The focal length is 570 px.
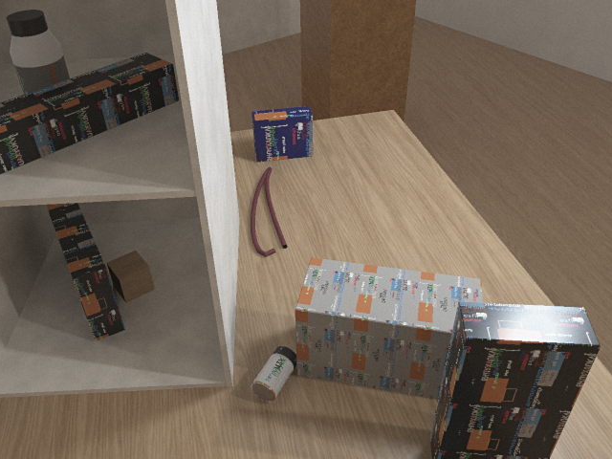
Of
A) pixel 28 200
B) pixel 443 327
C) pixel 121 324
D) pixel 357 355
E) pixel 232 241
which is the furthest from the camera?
pixel 232 241

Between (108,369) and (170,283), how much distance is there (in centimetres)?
13.3

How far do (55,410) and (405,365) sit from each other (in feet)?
1.11

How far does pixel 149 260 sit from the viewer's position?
2.324 ft

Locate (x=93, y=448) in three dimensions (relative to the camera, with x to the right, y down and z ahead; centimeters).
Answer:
(-19.4, 19.9, 51.3)

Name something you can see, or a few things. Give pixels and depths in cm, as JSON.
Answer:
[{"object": "box", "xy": [511, 380], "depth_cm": 41.0}]

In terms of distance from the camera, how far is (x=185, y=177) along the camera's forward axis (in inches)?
17.15

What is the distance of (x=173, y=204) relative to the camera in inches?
29.91

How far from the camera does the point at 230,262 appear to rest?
0.62m

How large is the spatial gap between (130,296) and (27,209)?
16.6 cm

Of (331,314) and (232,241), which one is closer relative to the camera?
(331,314)

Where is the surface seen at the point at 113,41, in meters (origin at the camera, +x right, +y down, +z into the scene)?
(-0.212, -0.207, 0.622)

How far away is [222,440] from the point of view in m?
0.52

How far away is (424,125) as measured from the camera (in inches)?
107.16

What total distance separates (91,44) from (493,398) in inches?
21.00

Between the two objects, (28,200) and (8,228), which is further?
(8,228)

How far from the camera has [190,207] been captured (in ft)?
2.51

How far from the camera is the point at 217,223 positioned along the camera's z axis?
0.51 metres
